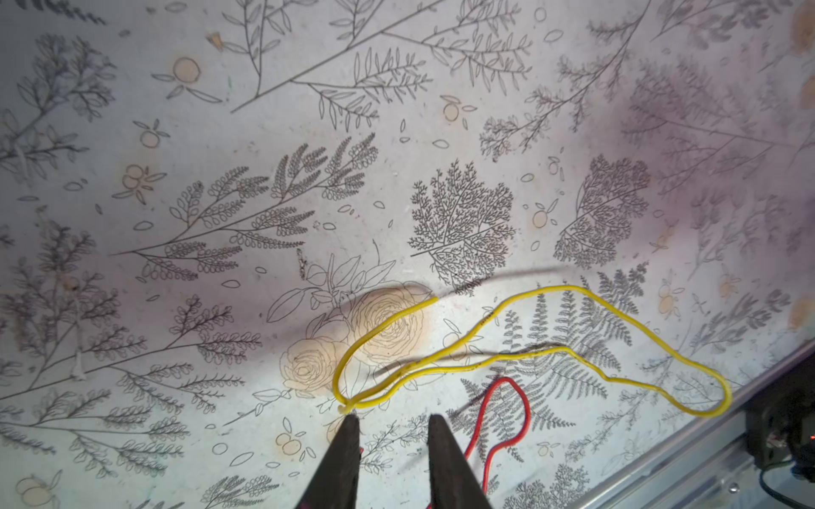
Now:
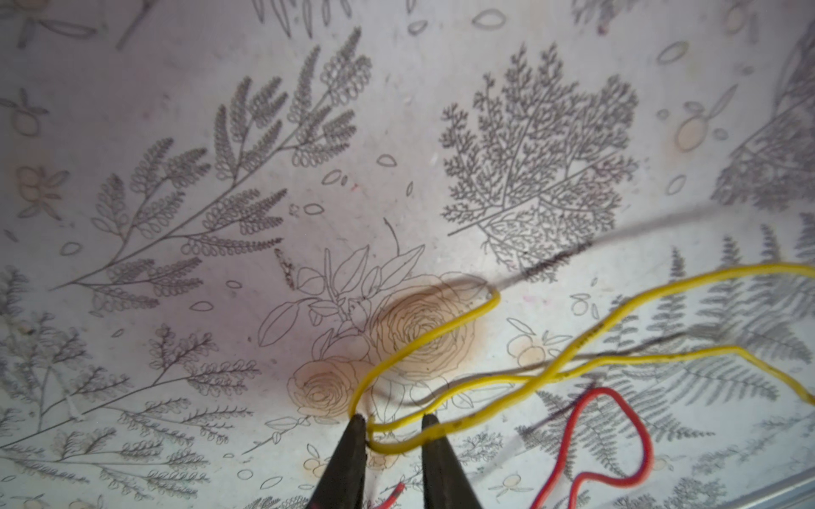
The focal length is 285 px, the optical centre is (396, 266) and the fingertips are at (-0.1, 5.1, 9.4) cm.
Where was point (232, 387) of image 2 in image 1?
[234, 356]
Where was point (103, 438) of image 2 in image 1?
[94, 401]
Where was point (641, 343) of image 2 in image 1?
[525, 347]
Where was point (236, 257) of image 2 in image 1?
[268, 250]
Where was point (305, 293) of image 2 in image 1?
[311, 283]
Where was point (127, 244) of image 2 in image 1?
[190, 229]
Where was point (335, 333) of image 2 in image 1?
[326, 317]
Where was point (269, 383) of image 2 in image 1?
[266, 355]
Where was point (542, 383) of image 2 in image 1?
[465, 371]
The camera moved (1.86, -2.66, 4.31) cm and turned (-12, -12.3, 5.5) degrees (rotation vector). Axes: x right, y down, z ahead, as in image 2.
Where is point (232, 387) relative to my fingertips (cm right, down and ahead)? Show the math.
In image 1: (234, 356)
Lens distortion: small
Without the rotation = (234, 356) rotated by (12, 12.3, -5.5) degrees = (317, 299)
Disparity in y = 299 - 387 = -88 px
Pixels from centre = 299 - 266 = 33 px
Depth = (focal length · move down - pixels from centre · move ahead) / disparity = (285 · (-2.66) - 33 · 4.31) / (-88) = (-758.1 - 142.23) / (-88) = -900.33 / (-88) = 10.2 cm
Right of the camera ≈ -5.8 cm
Down from the camera ≈ 4.0 cm
From the fingertips = (right, down, depth) - fingertips = (-5.8, 4.0, 10.2) - (-0.1, 5.1, 9.4) = (-5.7, -1.1, 0.8) cm
Would closing now pinch that exact spot? no
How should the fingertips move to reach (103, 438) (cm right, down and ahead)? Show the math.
In image 1: (94, 401)
Lens distortion: small
Without the rotation = (94, 401) rotated by (12, 12.3, -5.5) degrees = (224, 337)
Disparity in x = 224 - 103 = 121 px
Pixels from centre = 224 - 396 = -172 px
Depth = (focal length · move right - pixels from centre · move ahead) / disparity = (285 · 1.86 - (-172) · 4.31) / 121 = (530.1 - (-741.32)) / 121 = 1271.42 / 121 = 10.5 cm
Right of the camera ≈ -10.8 cm
Down from the camera ≈ 5.9 cm
From the fingertips = (right, down, depth) - fingertips = (-10.8, 5.9, 10.5) - (-0.1, 5.1, 9.4) = (-10.7, 0.8, 1.1) cm
Would closing now pinch that exact spot? no
